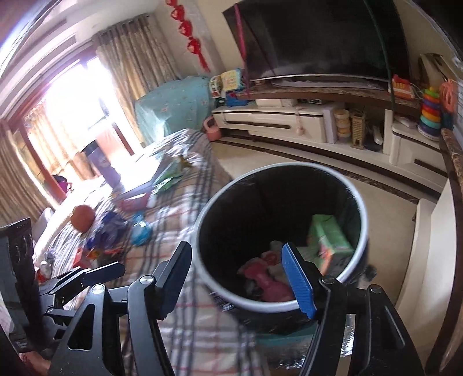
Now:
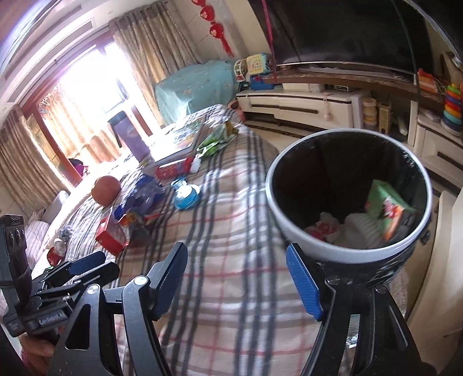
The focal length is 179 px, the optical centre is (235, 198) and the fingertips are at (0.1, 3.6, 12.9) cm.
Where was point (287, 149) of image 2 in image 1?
[222, 189]
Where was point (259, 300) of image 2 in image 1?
[183, 328]
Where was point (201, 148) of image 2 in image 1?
[156, 184]
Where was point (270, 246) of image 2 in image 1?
[193, 286]
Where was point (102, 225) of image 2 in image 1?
[78, 255]
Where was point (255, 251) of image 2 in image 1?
[183, 288]
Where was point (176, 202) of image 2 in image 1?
[132, 238]
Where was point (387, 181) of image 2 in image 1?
[333, 214]
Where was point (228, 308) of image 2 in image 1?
[164, 331]
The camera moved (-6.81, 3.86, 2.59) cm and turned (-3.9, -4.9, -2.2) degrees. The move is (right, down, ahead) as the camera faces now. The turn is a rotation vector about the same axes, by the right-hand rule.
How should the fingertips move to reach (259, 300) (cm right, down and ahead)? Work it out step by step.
Same point in image 1: (183, 328)
Lens distortion: too large to triangulate
Estimated depth ≈ 13.6 cm
Right of the camera ≈ 2.1 cm
Down from the camera ≈ 8.9 cm
Offset = (right, down, depth) - fingertips = (2.1, 8.9, 13.6) - (0.1, 3.6, 12.9) = (2.0, 5.3, 0.7) cm
Would closing now pinch that exact spot? no
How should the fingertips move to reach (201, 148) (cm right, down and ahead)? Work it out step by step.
Same point in image 1: (156, 184)
Lens distortion: too large to triangulate
Estimated depth ≈ 34.8 cm
Right of the camera ≈ -6.9 cm
Down from the camera ≈ -10.2 cm
Offset = (right, down, depth) - fingertips = (-6.9, -10.2, 34.8) - (0.1, 3.6, 12.9) = (-7.0, -13.8, 21.9) cm
Would closing now pinch that exact spot? no
